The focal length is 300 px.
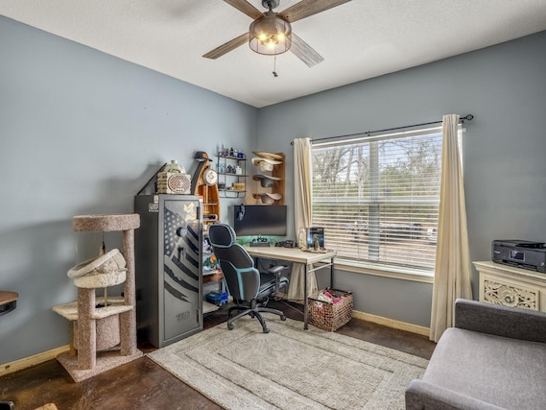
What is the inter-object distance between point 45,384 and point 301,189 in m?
2.95

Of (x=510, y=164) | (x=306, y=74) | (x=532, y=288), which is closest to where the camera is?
(x=532, y=288)

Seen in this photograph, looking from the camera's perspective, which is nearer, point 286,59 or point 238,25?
point 238,25

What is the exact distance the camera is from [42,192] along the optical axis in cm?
235

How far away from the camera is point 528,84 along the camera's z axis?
2.48 metres

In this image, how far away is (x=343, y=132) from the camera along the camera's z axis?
3.51m

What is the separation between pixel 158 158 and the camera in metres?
3.12

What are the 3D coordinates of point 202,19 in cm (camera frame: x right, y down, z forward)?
(-52, -138, 221)

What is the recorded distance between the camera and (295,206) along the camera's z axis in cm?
384

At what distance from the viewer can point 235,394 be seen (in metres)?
1.95

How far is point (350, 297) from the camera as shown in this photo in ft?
10.6

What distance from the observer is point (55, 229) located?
95.5 inches

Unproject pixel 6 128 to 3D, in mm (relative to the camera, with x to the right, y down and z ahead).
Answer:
(-1997, -574, 2181)

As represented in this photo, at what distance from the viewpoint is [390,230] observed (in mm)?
3220

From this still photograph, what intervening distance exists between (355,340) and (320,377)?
28.5 inches

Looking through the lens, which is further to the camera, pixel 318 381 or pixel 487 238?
pixel 487 238

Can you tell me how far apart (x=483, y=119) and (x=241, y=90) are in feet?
8.30

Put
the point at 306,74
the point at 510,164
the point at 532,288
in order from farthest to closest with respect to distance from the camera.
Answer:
1. the point at 306,74
2. the point at 510,164
3. the point at 532,288

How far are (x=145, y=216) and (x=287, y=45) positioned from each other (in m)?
1.88

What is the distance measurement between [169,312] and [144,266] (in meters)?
0.47

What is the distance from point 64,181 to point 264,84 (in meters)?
2.26

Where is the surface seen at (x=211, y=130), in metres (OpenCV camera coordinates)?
(-0.76, -0.93, 3.66)

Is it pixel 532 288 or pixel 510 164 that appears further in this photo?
pixel 510 164
